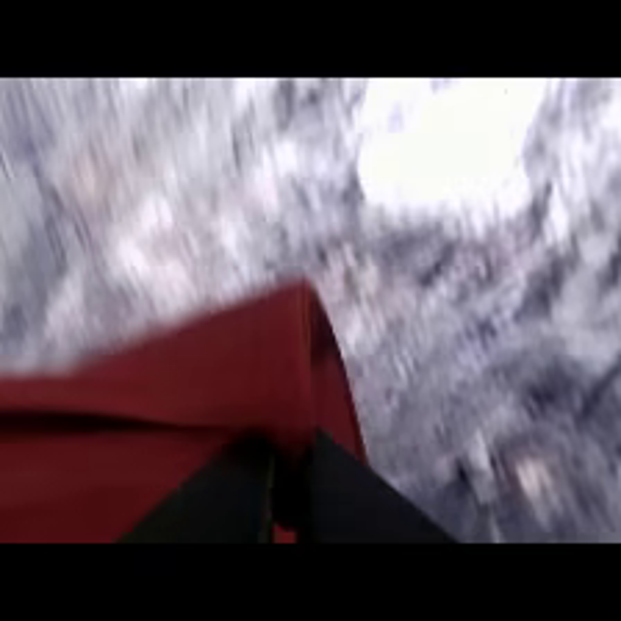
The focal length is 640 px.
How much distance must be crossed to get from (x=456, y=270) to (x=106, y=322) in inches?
5.66

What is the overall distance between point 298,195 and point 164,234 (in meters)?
0.056

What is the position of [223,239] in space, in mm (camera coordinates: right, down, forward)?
(-19, -42, 250)

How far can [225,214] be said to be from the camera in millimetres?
247

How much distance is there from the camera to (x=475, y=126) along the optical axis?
219 mm

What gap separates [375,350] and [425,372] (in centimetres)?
2.1

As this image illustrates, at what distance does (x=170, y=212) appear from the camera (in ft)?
0.829

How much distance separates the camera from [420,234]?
0.231m

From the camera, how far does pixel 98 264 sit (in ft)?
0.873

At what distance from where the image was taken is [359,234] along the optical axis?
236 mm

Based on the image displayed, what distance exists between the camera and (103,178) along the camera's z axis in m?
0.257

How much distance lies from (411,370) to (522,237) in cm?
6.2

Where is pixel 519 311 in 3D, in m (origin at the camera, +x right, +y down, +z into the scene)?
(0.089, -0.012, 0.228)

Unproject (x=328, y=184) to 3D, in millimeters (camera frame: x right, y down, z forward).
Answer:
(21, -60, 235)

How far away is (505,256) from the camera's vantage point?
225mm

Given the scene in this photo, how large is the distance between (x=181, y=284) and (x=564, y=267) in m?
0.143

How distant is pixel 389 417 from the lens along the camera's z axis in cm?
25.0

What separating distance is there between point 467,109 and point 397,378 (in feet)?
0.325
